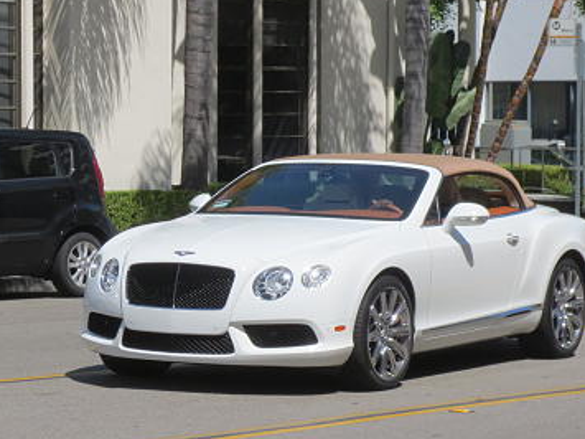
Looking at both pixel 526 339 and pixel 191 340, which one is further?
pixel 526 339

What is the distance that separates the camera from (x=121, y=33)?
2891cm

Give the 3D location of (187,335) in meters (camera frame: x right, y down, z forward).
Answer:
(-0.68, 0.75, 11.63)

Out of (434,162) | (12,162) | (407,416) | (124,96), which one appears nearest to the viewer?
(407,416)

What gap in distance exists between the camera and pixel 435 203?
13006 millimetres

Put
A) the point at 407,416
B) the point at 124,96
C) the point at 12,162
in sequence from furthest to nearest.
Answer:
the point at 124,96 > the point at 12,162 > the point at 407,416

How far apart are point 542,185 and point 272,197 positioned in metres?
29.6

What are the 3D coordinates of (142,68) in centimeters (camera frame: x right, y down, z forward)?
(-242, -243, 2927)

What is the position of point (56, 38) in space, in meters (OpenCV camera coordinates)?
(-3.69, -2.82, 28.45)

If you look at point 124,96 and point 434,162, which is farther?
point 124,96

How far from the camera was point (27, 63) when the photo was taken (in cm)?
2831

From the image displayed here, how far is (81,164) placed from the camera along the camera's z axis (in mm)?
20544

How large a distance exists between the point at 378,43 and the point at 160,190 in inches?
313

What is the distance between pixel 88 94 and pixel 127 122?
3.07 ft

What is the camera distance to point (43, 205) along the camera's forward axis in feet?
65.5

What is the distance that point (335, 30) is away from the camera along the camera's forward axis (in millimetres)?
32511

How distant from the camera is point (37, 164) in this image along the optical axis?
792 inches

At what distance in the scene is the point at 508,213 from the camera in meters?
14.0

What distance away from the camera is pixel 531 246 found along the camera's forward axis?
13.9 meters

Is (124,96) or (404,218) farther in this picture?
(124,96)

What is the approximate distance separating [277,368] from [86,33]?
52.8 feet

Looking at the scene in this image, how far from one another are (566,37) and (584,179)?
8529 mm

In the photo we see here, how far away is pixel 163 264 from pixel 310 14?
20.6 meters
